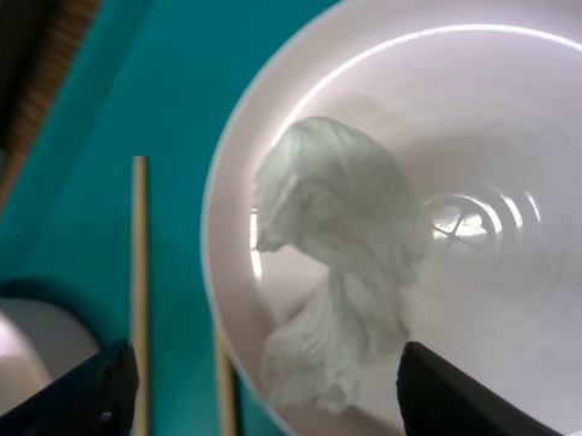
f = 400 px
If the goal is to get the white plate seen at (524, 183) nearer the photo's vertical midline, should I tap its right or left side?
Right.

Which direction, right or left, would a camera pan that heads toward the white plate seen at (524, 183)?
Right.

